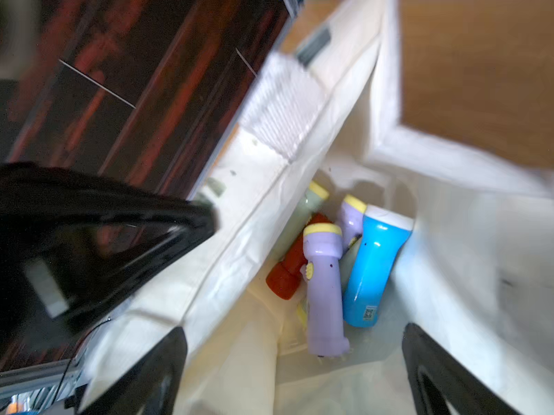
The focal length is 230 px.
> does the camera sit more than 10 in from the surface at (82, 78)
yes
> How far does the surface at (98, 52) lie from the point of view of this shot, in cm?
approx. 39.2 cm
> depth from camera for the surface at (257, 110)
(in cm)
approx. 10.9 cm
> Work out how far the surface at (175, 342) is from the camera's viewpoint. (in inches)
approx. 3.6 in
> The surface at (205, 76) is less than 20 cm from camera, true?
no
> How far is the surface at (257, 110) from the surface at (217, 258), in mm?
approx. 79 mm
